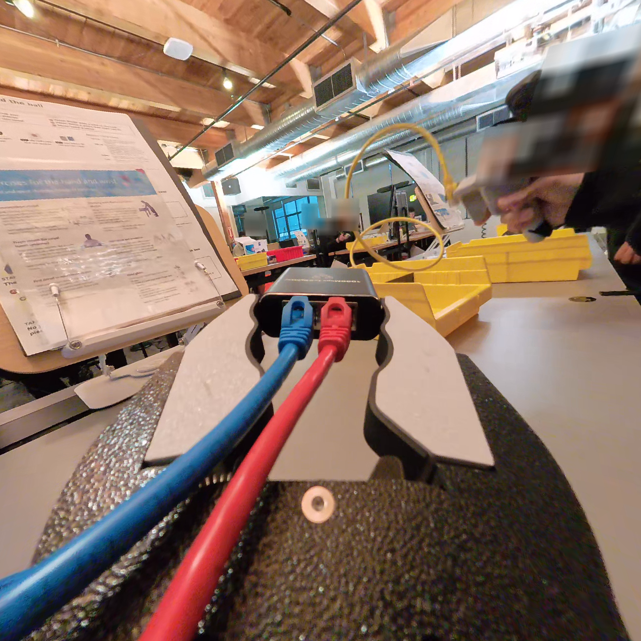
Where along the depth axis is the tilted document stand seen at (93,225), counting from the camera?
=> approx. 40.6 cm
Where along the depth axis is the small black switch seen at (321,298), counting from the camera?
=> approx. 12.0 cm
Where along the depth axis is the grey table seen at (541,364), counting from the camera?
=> approx. 30.8 cm
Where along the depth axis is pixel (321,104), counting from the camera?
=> approx. 360.4 cm
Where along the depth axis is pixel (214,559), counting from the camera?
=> approx. 4.2 cm
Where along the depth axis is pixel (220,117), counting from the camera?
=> approx. 397.5 cm
